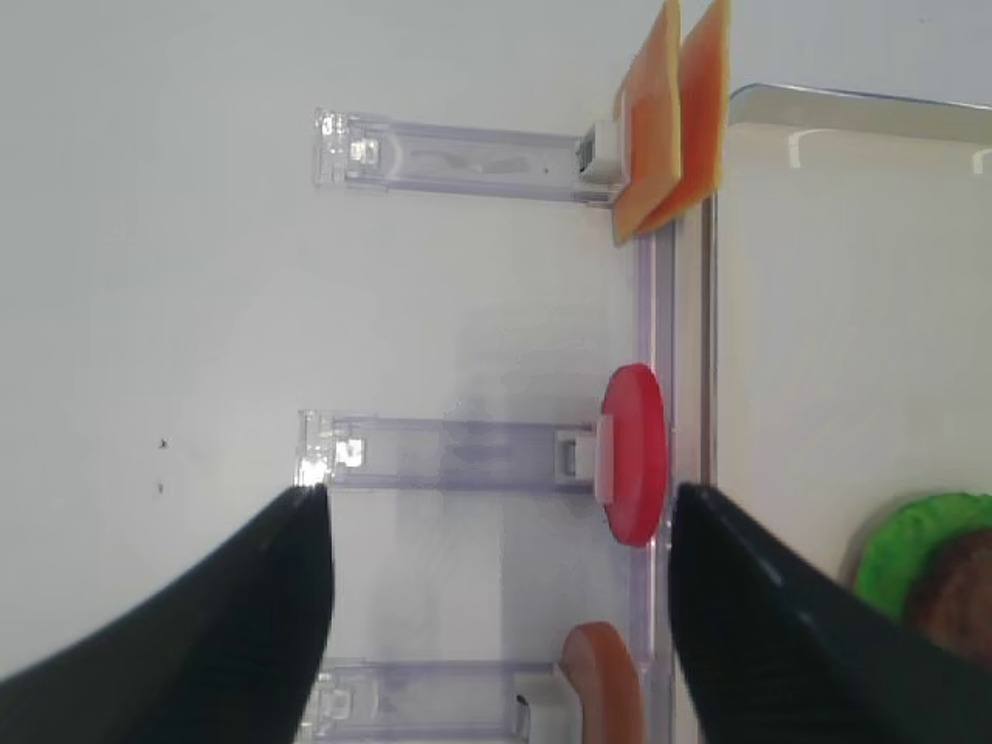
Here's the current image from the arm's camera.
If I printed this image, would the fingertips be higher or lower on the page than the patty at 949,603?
higher
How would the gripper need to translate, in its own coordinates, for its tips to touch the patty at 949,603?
right: 211mm, down: 175mm and forward: 182mm
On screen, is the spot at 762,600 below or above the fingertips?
below
